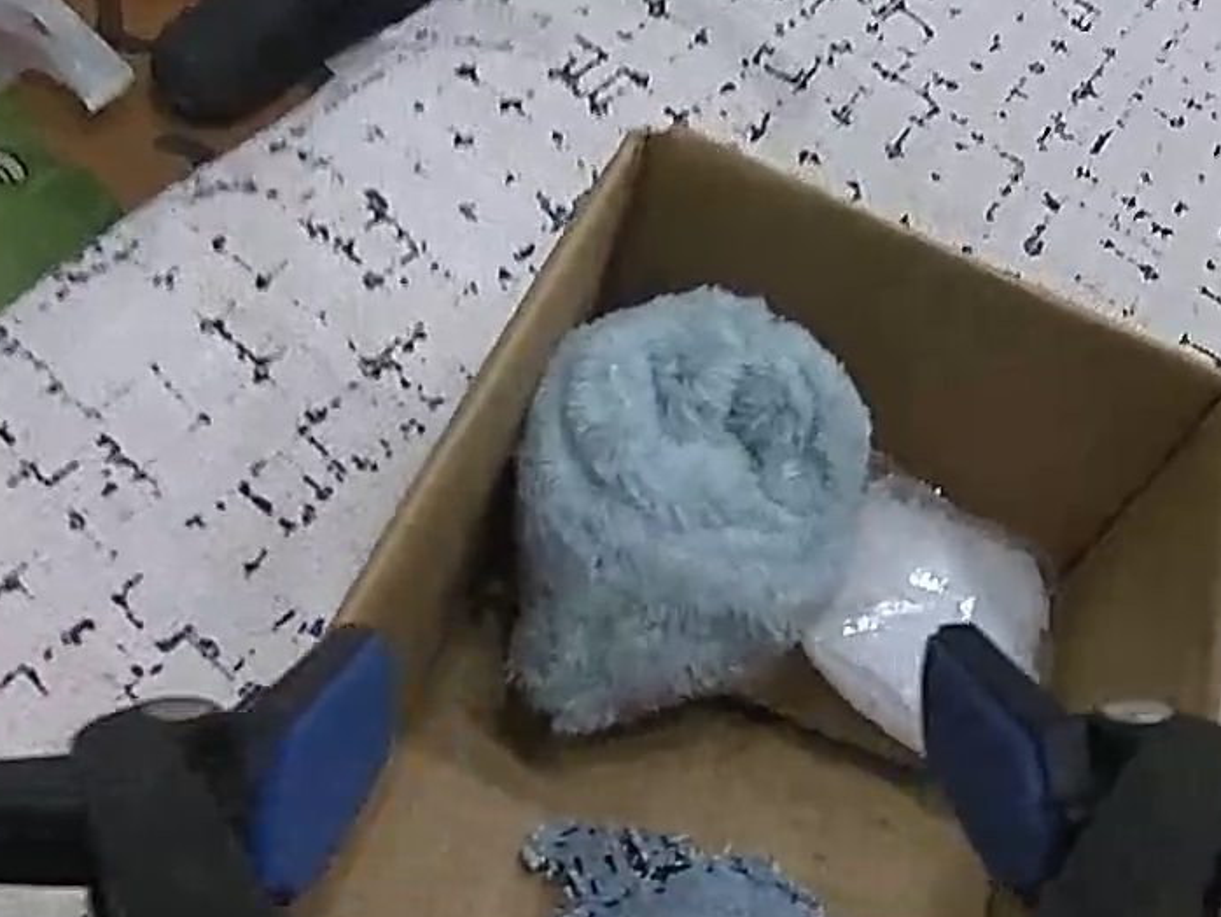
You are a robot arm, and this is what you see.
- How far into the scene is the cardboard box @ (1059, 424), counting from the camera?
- Approximately 30 centimetres.
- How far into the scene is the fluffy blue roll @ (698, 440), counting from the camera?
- Approximately 26 centimetres.
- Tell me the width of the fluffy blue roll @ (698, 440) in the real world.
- Maybe 7 centimetres.
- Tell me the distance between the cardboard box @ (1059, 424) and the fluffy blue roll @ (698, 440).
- Straight line: 9 centimetres.
